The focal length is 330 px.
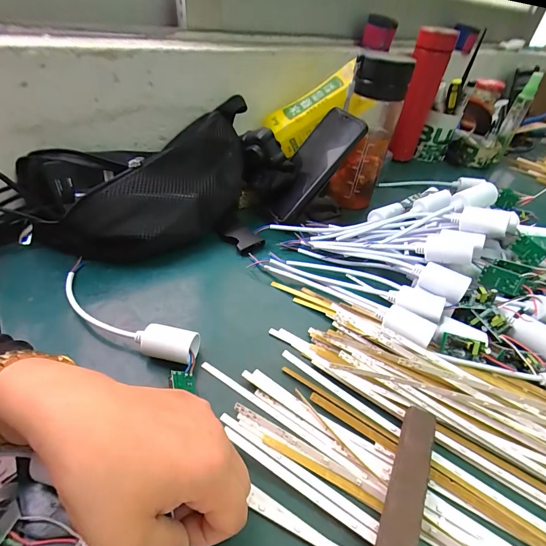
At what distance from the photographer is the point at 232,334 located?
1.043ft

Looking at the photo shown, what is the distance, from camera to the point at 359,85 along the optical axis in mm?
413

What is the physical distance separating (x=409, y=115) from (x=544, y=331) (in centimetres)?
47.9

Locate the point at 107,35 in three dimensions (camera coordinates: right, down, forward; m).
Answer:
(-0.199, -0.284, 0.392)

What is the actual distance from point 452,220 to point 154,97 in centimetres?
39.2

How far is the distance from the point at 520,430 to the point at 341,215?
330mm

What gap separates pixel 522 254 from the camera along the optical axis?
1.152ft

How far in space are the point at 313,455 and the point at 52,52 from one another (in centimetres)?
45.4

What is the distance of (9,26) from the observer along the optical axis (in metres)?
0.339

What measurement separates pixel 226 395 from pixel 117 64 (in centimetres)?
37.5

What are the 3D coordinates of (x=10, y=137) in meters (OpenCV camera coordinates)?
(-0.288, -0.148, 0.358)

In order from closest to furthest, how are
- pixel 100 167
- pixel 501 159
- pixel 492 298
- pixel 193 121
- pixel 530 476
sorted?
pixel 530 476 → pixel 492 298 → pixel 100 167 → pixel 193 121 → pixel 501 159

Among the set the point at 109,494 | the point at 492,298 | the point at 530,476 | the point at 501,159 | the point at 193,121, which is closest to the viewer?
the point at 109,494

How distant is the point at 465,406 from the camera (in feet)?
0.876

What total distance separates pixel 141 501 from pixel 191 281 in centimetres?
23.5

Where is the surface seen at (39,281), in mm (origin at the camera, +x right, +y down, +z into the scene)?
(-249, 9, 348)

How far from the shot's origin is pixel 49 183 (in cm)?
36.9

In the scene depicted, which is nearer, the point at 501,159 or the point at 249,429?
the point at 249,429

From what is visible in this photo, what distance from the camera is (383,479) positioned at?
0.232m

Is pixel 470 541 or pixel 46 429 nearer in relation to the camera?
pixel 46 429

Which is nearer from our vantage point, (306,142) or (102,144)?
(102,144)

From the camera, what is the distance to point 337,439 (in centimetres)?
24.9

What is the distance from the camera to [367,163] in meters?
0.463
